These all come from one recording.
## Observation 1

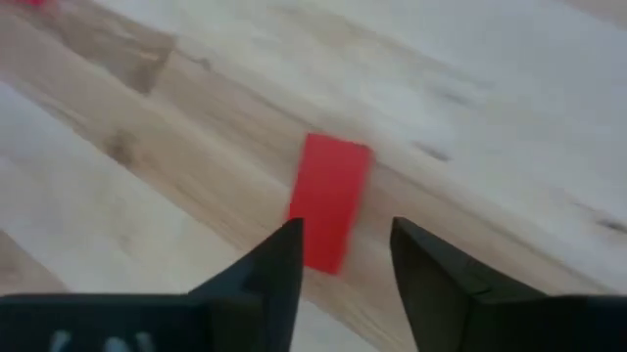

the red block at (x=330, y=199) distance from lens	14.4 centimetres
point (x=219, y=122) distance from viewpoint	17.3 centimetres
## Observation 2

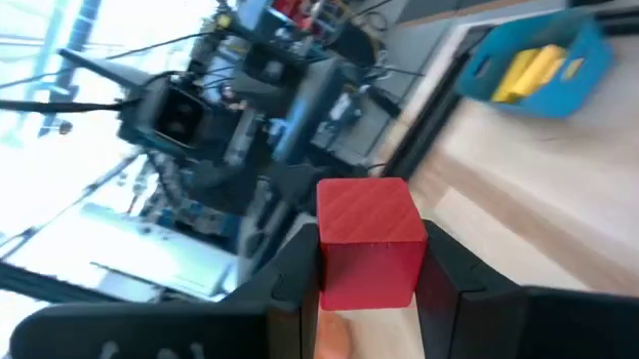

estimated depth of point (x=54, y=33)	354.1 centimetres
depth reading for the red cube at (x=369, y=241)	8.5 centimetres
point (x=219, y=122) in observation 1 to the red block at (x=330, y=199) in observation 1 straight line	7.7 centimetres
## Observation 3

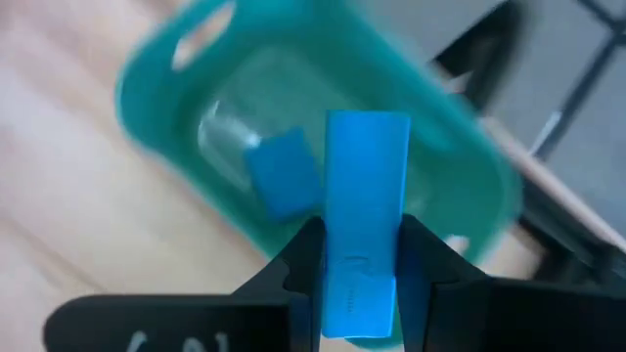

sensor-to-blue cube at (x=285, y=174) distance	15.8 centimetres
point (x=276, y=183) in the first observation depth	16.5 centimetres
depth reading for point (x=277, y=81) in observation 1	16.5 centimetres
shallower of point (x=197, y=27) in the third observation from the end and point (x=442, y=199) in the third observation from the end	point (x=442, y=199) in the third observation from the end
